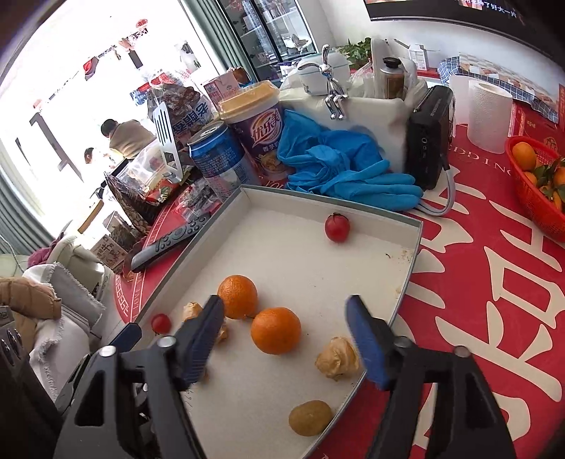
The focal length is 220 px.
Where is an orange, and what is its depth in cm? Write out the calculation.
Location: (275, 329)
Endpoints: (250, 331), (301, 331)
Span in pixels = 301 - 250 = 51 px
Physical span ≈ 3.4 cm
Distance from the camera = focal length * physical span / span in pixels = 220 * 3.4 / 51 = 14.7 cm
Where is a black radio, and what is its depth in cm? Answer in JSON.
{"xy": [430, 123], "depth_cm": 14.1}
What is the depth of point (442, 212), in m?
0.164
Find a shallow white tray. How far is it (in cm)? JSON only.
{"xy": [267, 234], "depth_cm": 23.5}
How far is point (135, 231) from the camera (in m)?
0.494
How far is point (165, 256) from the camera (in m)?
0.289
